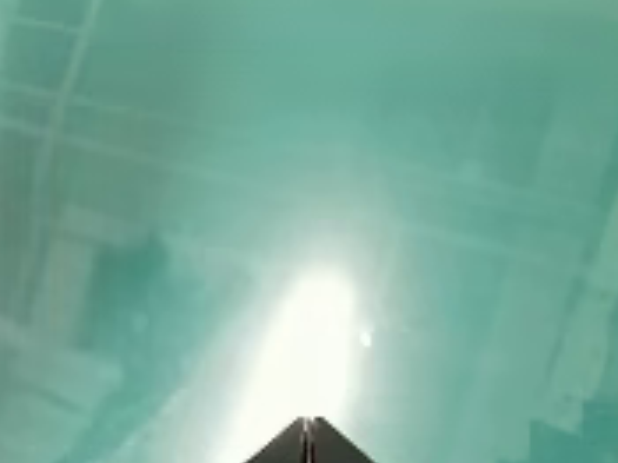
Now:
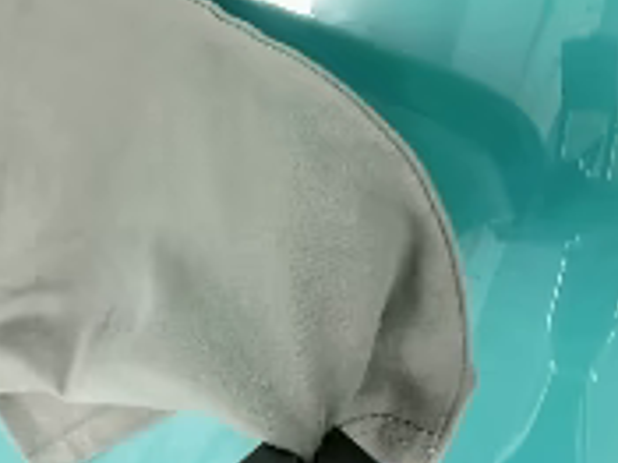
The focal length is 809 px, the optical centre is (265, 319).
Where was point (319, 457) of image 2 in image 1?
on the gripper
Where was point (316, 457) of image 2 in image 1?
on the gripper
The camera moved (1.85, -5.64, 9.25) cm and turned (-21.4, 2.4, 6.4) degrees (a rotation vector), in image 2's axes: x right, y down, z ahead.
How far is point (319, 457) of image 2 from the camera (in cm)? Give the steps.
In image 1: it moves with the camera, so can't triangulate
Depth ≈ 14.4 cm
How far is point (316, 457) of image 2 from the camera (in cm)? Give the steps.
In image 1: it moves with the camera, so can't triangulate
Depth ≈ 14.4 cm
